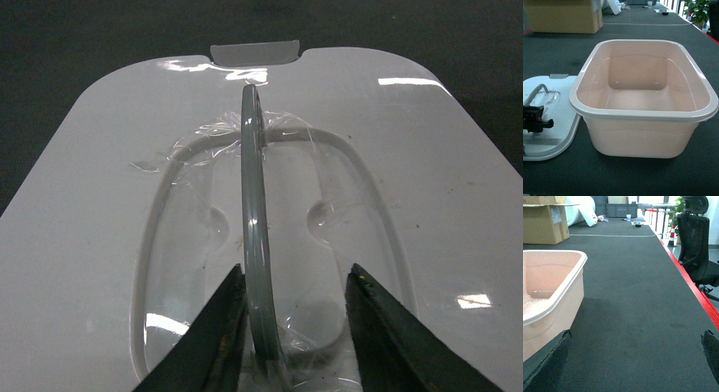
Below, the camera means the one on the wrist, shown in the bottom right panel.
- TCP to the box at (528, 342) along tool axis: 10.7 centimetres
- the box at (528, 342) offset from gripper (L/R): Left: 15.5 centimetres
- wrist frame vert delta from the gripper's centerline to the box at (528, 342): Down: 11.7 centimetres
